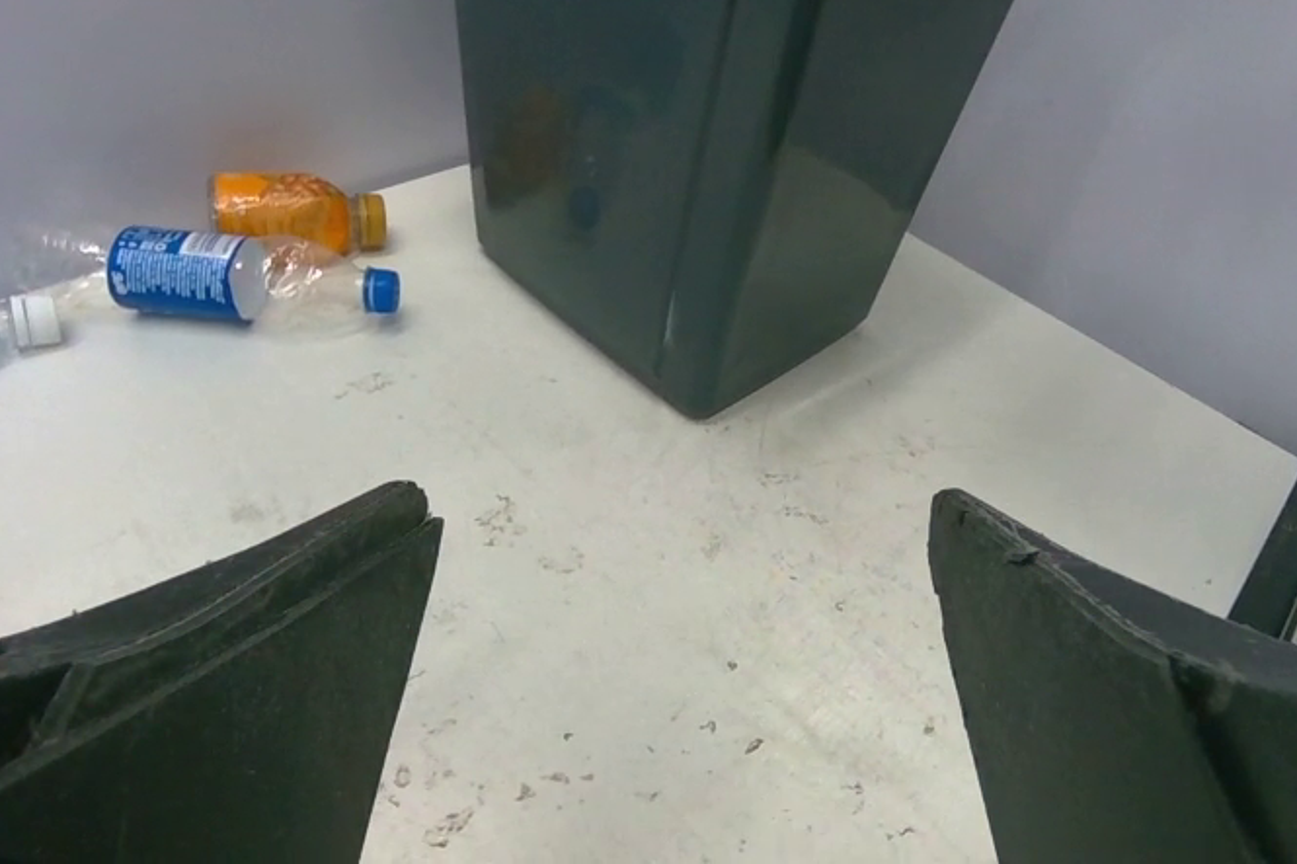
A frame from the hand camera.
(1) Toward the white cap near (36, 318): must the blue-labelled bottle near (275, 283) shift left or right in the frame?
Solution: Left.
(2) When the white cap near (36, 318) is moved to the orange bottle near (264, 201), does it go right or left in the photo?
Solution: Right.
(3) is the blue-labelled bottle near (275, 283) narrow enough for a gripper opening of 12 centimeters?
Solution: Yes.
